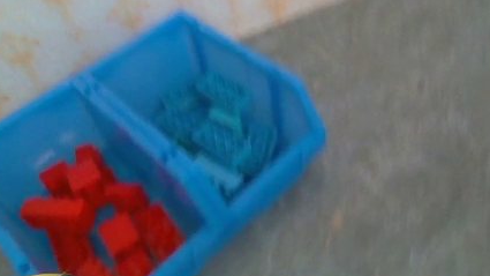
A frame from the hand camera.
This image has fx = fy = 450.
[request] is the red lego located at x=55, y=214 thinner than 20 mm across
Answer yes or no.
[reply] No
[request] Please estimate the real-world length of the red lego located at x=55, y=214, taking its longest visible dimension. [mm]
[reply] 70 mm
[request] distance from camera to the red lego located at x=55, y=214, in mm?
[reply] 448 mm
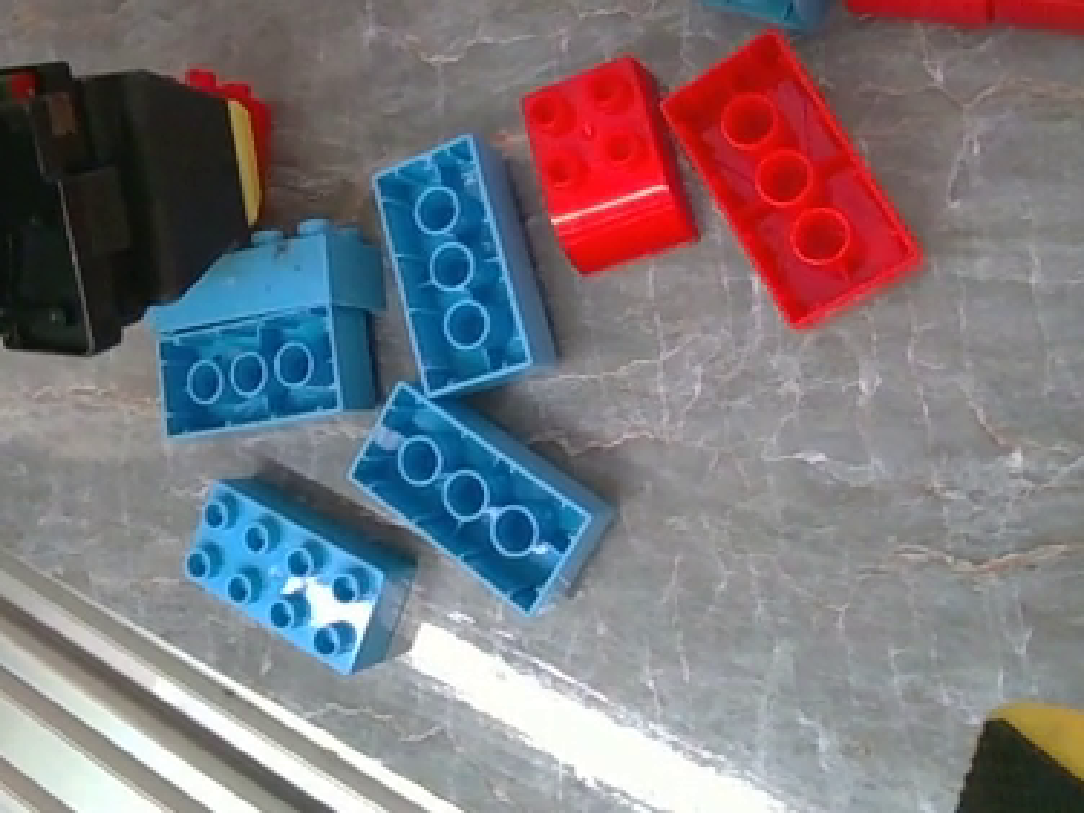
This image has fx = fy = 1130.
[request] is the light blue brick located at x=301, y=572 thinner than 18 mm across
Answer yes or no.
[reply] No
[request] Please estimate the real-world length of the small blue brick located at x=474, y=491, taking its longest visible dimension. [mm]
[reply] 67 mm
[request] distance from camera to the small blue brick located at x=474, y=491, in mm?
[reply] 299 mm
